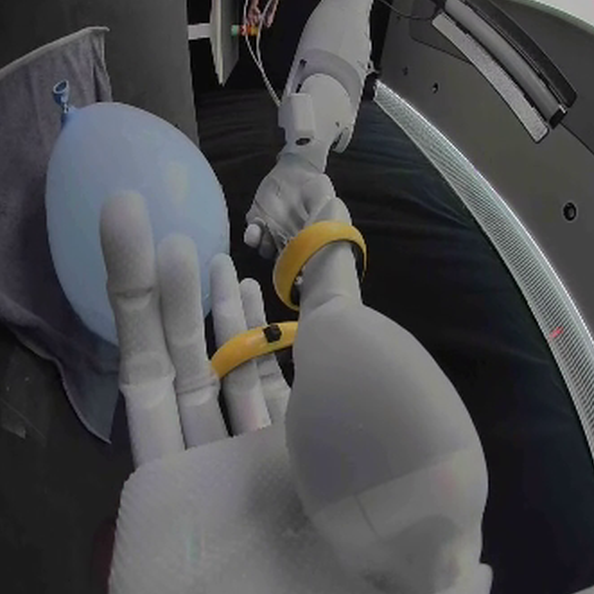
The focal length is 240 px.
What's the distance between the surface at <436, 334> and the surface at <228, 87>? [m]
2.752 meters
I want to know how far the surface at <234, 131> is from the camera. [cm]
Its depth is about 166.4 centimeters.
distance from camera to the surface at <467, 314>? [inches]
I'd estimate 38.0 inches.
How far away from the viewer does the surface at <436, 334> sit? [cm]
Depth: 90.6 centimeters.
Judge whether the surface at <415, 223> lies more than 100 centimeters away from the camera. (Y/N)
Y.
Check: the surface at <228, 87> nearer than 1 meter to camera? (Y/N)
N.
